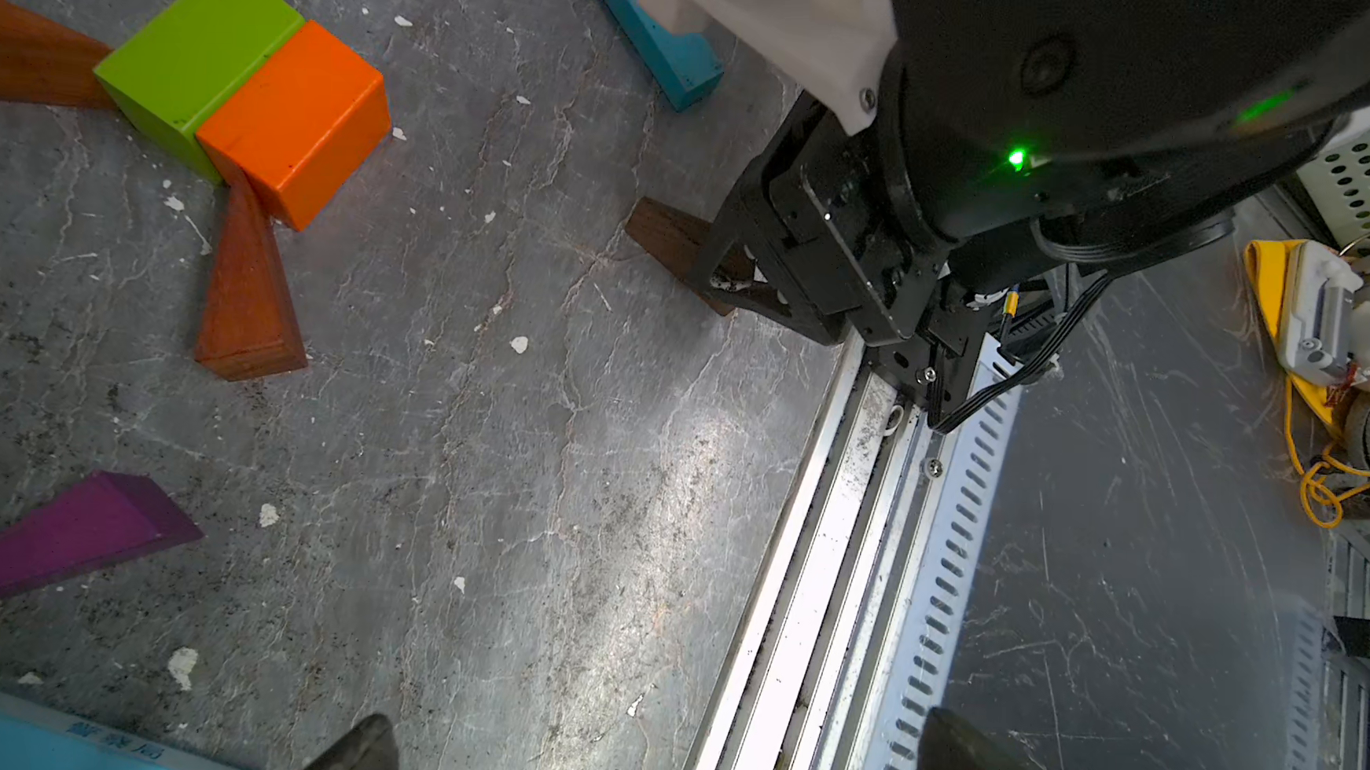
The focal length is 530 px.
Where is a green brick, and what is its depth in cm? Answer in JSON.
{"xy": [174, 73], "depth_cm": 17.3}
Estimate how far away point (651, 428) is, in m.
0.249
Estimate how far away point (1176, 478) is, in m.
0.391
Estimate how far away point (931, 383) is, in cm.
30.3
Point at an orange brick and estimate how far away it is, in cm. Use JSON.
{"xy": [306, 119], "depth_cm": 18.6}
